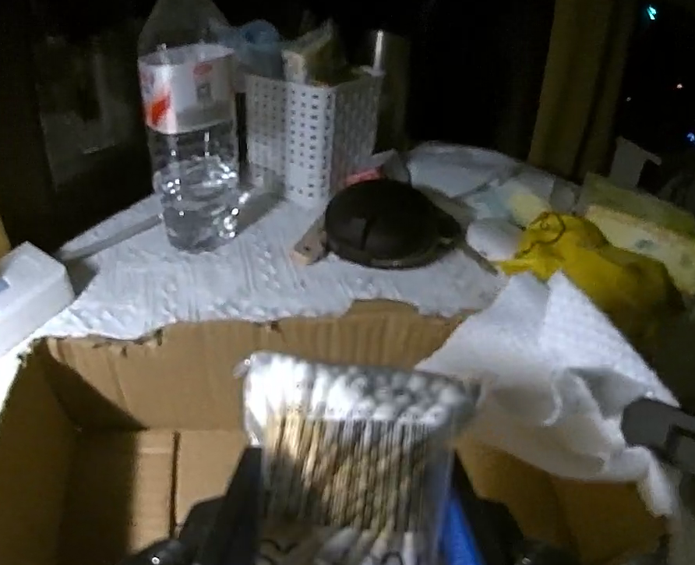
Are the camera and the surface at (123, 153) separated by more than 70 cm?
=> No
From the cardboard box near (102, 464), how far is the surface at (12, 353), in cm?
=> Around 12.4 cm.
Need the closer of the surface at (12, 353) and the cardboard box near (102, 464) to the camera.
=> It's the cardboard box near (102, 464).
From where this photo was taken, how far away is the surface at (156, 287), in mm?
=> The depth is 325 mm.
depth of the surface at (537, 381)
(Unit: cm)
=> Roughly 15.6 cm from the viewpoint.
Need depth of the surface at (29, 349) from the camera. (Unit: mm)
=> Roughly 177 mm from the viewpoint.
